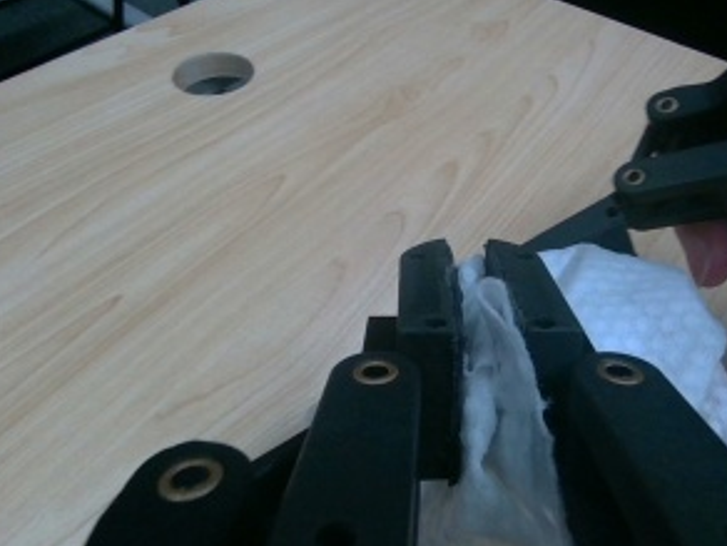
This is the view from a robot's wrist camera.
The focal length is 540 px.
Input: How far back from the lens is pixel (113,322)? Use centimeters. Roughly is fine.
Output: approximately 23 cm
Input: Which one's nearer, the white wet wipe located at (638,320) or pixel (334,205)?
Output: the white wet wipe located at (638,320)
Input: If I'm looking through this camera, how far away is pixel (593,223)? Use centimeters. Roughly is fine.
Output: approximately 13 cm
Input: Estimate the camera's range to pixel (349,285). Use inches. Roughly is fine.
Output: approximately 9 in
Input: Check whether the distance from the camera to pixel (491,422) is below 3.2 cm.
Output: no
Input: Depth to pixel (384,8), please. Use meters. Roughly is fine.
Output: approximately 0.40 m
